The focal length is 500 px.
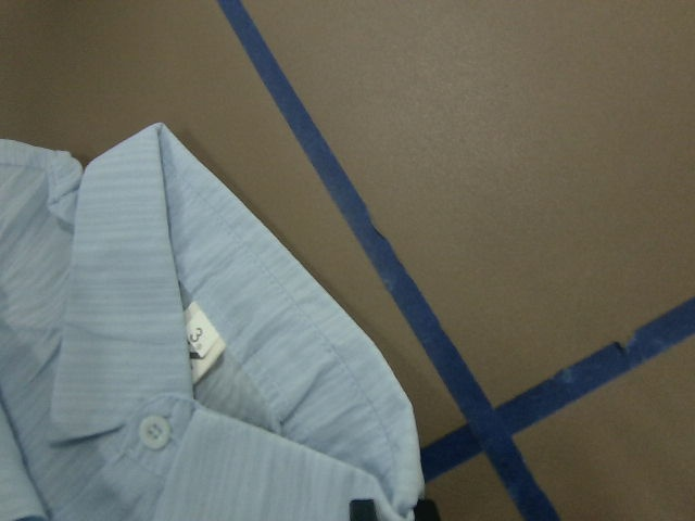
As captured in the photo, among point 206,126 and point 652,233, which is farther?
point 206,126

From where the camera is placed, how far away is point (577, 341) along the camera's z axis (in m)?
0.17

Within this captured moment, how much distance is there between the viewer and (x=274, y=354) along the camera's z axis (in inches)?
7.29

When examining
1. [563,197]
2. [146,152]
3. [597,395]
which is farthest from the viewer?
[146,152]

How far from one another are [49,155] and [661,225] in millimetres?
264

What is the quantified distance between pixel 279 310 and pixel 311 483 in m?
0.06

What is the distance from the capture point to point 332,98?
220 mm

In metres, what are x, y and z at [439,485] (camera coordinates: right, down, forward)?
(0.030, 0.075, 0.165)

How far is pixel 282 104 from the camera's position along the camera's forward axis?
225 millimetres

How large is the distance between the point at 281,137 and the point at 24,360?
146mm

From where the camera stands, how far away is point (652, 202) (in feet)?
0.58

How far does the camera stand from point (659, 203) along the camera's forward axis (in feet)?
0.58

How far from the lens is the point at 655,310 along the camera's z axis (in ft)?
0.55

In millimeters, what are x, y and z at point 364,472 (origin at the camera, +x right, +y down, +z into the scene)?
(5, 70, 163)

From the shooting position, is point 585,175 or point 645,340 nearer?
point 645,340

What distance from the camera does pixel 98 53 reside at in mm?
258

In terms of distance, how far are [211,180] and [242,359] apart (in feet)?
0.25

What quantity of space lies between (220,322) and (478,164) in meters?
0.12

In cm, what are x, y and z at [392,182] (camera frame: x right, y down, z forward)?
(1.8, -3.1, 20.1)

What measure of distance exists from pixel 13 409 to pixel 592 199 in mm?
243

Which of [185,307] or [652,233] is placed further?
[185,307]

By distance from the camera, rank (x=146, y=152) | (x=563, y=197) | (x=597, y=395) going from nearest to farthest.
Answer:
(x=597, y=395) < (x=563, y=197) < (x=146, y=152)

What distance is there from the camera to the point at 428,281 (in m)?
0.18
